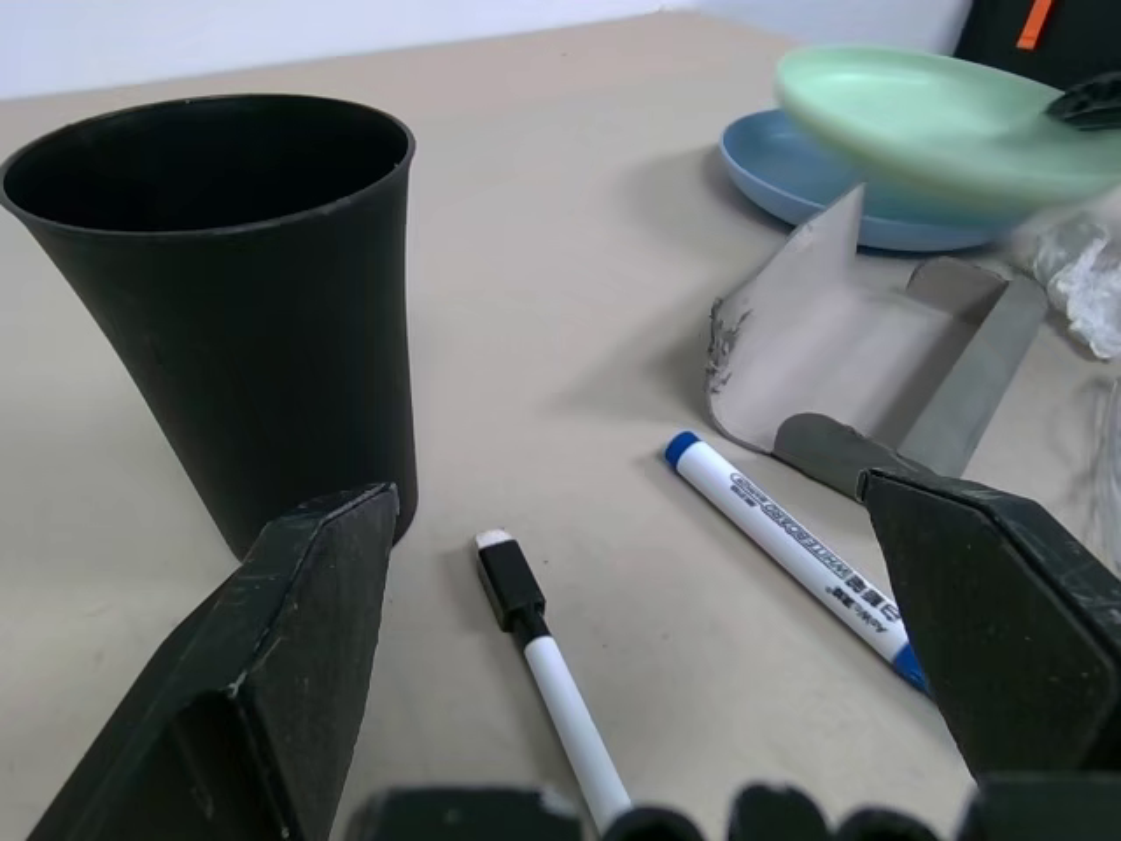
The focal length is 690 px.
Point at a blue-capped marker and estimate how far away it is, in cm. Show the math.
Position in the image: (776, 533)
Edge pixels: (792, 574), (820, 543)
Span in the image = sqrt((820 - 792)^2 + (574 - 543)^2) = 42 px
True span ≈ 1.1 cm
Depth = focal length * true span / span in the image = 690 * 1.1 / 42 = 18.1 cm
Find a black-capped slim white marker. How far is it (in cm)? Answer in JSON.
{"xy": [508, 579], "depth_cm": 17.3}
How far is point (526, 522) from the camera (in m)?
0.199
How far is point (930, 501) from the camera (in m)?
0.086
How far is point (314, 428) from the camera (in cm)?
14.7
